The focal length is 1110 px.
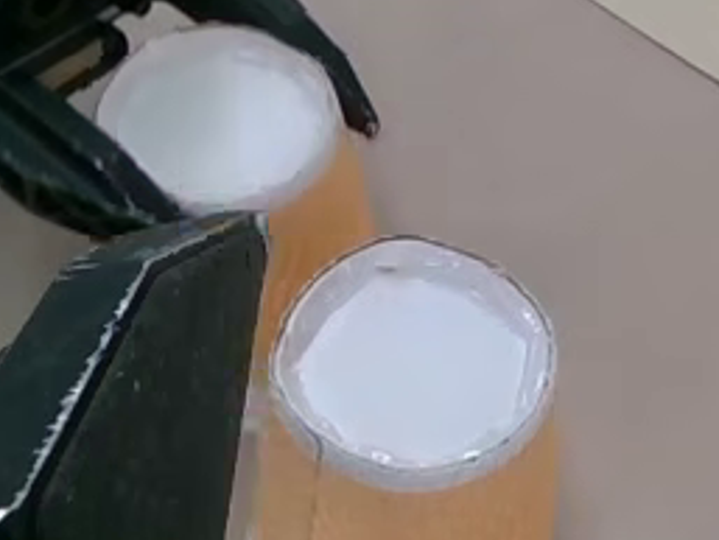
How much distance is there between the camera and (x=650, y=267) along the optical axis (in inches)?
12.99

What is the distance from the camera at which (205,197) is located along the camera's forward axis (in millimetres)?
224

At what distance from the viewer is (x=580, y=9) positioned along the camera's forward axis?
0.416 m

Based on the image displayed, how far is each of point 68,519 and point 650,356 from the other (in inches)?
10.29

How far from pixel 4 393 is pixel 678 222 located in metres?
0.300

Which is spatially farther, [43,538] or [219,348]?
[219,348]

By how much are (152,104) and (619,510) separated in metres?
0.148

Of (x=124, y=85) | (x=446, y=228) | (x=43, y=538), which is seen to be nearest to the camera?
(x=43, y=538)

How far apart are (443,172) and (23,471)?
0.978 feet

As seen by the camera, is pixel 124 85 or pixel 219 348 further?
pixel 124 85

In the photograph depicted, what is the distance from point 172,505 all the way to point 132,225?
151 millimetres

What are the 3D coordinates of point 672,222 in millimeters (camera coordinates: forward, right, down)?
(342, 99, -15)

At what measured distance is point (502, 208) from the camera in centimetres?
34.5

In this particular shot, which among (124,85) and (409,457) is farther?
(124,85)

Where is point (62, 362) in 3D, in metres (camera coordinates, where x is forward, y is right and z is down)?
(0.071, -0.017, 0.005)

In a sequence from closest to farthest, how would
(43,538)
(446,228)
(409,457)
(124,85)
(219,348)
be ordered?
(43,538), (219,348), (409,457), (124,85), (446,228)

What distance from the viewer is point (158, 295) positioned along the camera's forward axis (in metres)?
0.079

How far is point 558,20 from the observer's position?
41.0cm

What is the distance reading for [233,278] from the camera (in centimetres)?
9.5

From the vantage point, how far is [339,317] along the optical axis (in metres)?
0.208

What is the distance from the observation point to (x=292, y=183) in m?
0.228

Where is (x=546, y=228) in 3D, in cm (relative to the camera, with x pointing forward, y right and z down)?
(34.0, 5.9, -1.3)
